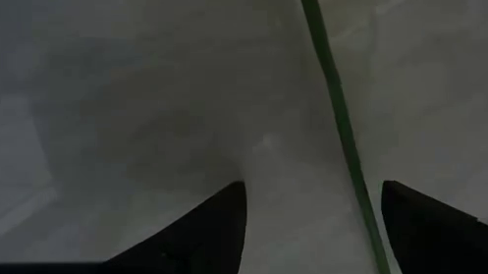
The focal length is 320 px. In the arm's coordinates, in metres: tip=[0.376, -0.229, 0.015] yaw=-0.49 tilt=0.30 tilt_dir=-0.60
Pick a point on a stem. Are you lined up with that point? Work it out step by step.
Stem: pixel (343, 126)
Where the gripper would land: (307, 183)
Offset right in the image ≈ 0.012 m
Offset up in the image ≈ 0.021 m
Image right, in the arm's axes = (cos(yaw), sin(yaw)) = (cos(-0.49), sin(-0.49)) = (0.882, -0.471)
Image up, in the arm's axes = (-sin(yaw), cos(yaw)) = (0.471, 0.882)
Move = offset right × image right + offset up × image up = 0.012 × (0.882, -0.471) + 0.021 × (0.471, 0.882) = (0.020, 0.013) m
Goal = tip + move = (0.376, -0.229) + (0.020, 0.013) = (0.396, -0.216) m
Length of the move = √(0.020² + 0.013²) = 0.024 m
Lined up (within 0.02 m)? 0.024 ≥ 0.02, so no
